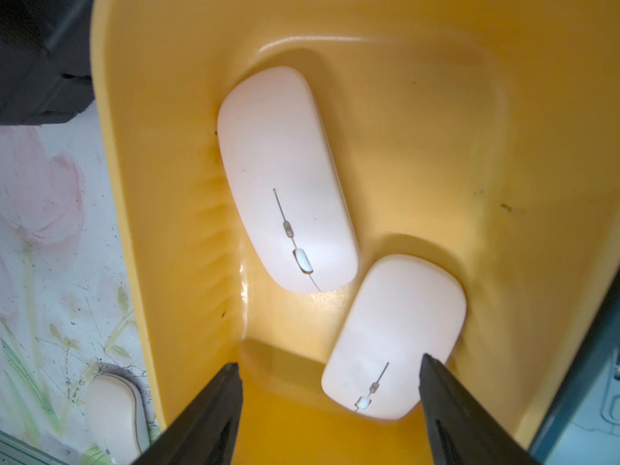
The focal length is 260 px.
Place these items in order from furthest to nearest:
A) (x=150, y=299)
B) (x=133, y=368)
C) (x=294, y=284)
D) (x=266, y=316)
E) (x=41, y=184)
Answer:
(x=133, y=368), (x=41, y=184), (x=266, y=316), (x=294, y=284), (x=150, y=299)

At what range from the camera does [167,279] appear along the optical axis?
133 millimetres

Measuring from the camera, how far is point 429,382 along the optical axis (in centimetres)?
8.6

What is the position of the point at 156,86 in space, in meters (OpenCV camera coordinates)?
(-0.059, -0.053, 0.104)

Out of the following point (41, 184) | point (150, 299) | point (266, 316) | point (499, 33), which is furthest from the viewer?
point (41, 184)

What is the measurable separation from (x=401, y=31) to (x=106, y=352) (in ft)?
1.101

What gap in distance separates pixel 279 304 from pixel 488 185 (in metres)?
0.139

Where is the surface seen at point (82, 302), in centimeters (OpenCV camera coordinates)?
(-20.3, 5.9, 25.0)

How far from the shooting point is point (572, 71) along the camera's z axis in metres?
0.067

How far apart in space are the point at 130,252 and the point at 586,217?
15.7 centimetres

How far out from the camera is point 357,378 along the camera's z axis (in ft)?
0.500

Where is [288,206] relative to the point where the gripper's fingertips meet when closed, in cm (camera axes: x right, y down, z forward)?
(-1.8, -6.1, 3.3)

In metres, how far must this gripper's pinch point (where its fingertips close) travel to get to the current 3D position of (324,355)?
0.093

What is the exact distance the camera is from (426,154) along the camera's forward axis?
0.400ft

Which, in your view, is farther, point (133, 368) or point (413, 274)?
point (133, 368)

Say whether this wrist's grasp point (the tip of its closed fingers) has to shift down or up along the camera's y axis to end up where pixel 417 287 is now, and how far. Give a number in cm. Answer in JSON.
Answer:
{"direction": "up", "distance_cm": 2.3}

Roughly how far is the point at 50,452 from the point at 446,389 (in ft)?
1.775

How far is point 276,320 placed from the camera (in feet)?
0.607

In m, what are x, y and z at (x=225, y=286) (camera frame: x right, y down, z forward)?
(-0.054, 0.033, 0.174)

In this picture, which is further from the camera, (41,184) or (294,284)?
(41,184)

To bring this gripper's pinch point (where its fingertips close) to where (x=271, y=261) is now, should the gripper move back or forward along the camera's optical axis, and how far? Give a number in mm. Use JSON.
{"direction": "forward", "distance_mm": 50}

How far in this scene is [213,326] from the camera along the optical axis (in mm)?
170

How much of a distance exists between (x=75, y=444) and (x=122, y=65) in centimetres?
45.5

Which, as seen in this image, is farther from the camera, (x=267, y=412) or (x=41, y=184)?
(x=41, y=184)

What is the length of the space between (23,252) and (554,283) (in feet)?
1.225

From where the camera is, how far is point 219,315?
0.174m

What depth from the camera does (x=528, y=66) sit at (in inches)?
3.30
